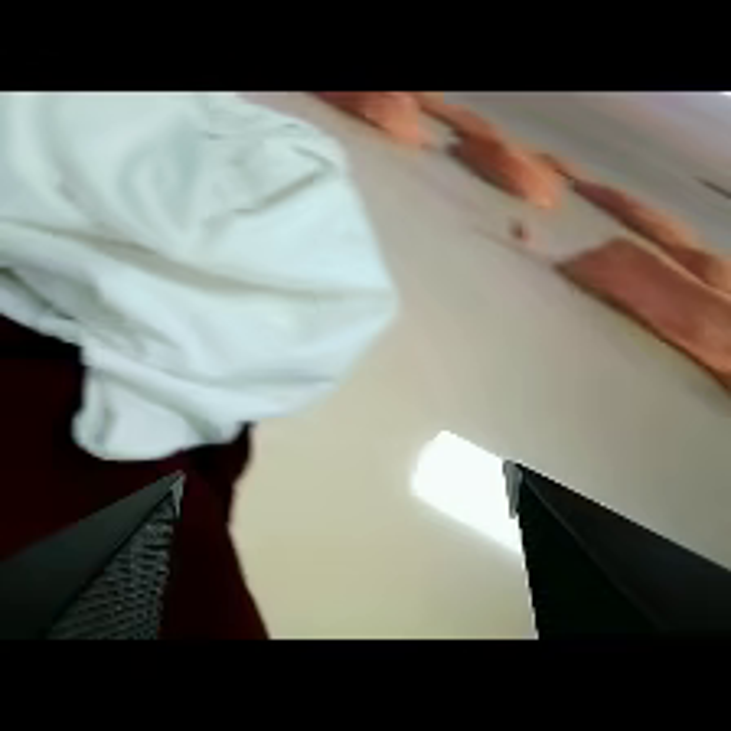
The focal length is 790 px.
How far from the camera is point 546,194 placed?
0.514 metres

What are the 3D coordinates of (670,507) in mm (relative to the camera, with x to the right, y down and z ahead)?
(196, 77, 466)

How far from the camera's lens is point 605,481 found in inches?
18.23

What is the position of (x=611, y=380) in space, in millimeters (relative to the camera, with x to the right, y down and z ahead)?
(168, 1, 484)

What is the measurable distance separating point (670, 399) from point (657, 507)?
6.9 cm

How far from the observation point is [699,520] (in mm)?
467

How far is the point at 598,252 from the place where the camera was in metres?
0.511

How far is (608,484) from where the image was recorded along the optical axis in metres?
0.463

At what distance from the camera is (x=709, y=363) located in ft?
1.650

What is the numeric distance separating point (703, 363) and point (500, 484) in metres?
0.161

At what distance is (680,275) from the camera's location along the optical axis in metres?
0.521

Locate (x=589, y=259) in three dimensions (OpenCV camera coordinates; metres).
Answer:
(0.161, -0.077, 0.508)

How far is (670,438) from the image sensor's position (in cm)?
48.1

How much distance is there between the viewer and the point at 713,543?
0.466m
